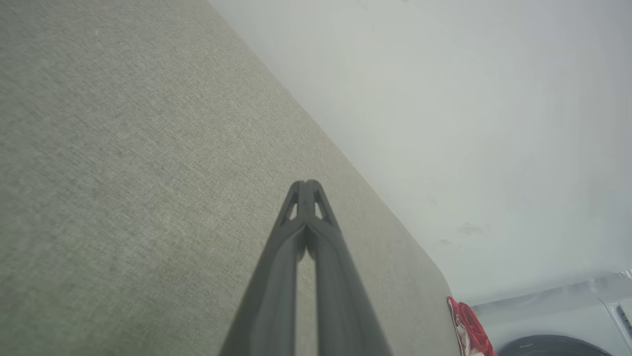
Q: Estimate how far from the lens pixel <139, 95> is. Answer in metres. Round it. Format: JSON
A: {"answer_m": 0.19}
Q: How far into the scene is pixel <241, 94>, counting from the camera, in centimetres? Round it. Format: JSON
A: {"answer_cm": 29}
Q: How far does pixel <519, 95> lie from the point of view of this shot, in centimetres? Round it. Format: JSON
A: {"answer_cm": 55}
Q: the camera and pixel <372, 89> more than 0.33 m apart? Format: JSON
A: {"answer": true}
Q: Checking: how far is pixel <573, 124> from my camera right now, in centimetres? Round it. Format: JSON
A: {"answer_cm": 56}
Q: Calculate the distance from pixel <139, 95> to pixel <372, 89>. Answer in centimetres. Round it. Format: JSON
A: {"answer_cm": 51}
